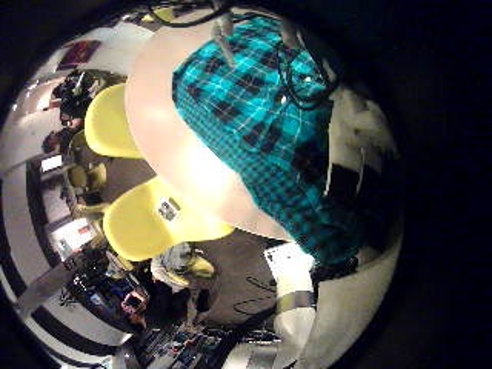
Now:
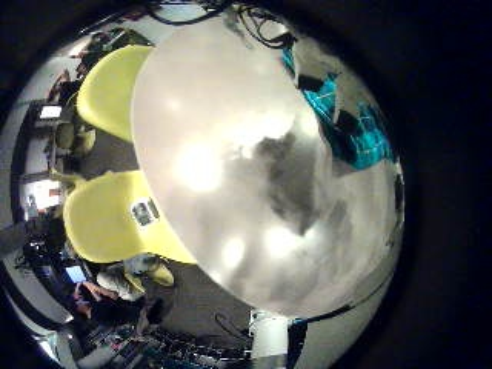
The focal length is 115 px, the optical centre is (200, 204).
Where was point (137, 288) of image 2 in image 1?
[181, 282]
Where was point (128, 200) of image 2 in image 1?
[152, 204]
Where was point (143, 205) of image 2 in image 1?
[166, 203]
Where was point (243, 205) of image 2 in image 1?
[206, 160]
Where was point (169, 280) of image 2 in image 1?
[209, 270]
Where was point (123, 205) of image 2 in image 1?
[150, 209]
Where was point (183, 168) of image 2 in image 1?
[173, 156]
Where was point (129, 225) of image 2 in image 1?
[160, 223]
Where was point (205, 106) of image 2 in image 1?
[171, 121]
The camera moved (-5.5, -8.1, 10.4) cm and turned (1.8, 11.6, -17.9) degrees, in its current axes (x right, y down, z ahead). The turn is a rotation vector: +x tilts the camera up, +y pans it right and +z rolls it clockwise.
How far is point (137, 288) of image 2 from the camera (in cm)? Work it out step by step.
Match in image 1: (181, 282)
Lens distortion: too large to triangulate
Depth by eye ≈ 88.2 cm
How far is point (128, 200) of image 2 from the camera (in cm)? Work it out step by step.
Match in image 1: (152, 204)
Lens distortion: too large to triangulate
Depth by eye ≈ 61.8 cm
